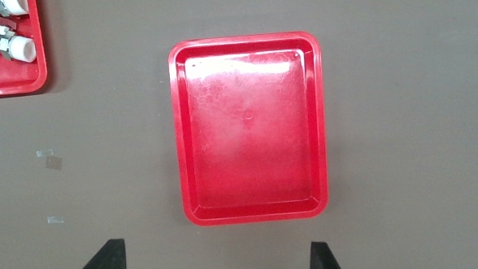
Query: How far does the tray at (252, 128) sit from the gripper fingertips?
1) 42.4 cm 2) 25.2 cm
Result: 1
